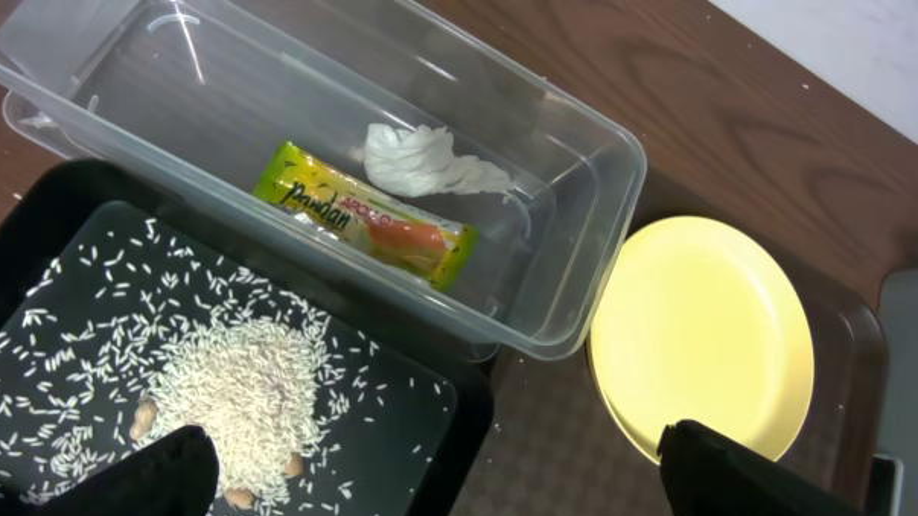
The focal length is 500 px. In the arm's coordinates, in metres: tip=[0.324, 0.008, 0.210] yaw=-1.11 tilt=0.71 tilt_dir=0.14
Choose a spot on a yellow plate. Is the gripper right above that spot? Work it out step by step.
Yellow plate: at (699, 332)
Where the gripper would land: (340, 401)
Error right in the picture ≈ 0.261 m
Error up in the picture ≈ 0.048 m
Picture right, in the arm's axes = (cos(yaw), sin(yaw)) = (cos(-1.11), sin(-1.11)) = (0.445, -0.896)
Picture up, in the arm's axes = (-sin(yaw), cos(yaw)) = (0.896, 0.445)
Move = error right · picture right + error up · picture up = 0.261 · (0.445, -0.896) + 0.048 · (0.896, 0.445) = (0.159, -0.212) m
Target = tip + move = (0.324, 0.008) + (0.159, -0.212) = (0.483, -0.204) m
Distance to move = √(0.159² + (-0.212)²) = 0.265 m
Lined up (within 0.02 m)? 0.265 ≥ 0.02, so no
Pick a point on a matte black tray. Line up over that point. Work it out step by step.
Matte black tray: at (63, 219)
Where the gripper would land: (340, 401)
Error right in the picture ≈ -0.159 m
Error up in the picture ≈ 0.099 m
Picture right, in the arm's axes = (cos(yaw), sin(yaw)) = (cos(-1.11), sin(-1.11)) = (0.445, -0.896)
Picture up, in the arm's axes = (-sin(yaw), cos(yaw)) = (0.896, 0.445)
Move = error right · picture right + error up · picture up = -0.159 · (0.445, -0.896) + 0.099 · (0.896, 0.445) = (0.018, 0.187) m
Target = tip + move = (0.324, 0.008) + (0.018, 0.187) = (0.342, 0.195) m
Distance to move = √(0.018² + 0.187²) = 0.188 m
Lined up before moving (within 0.02 m)? 0.188 ≥ 0.02, so no
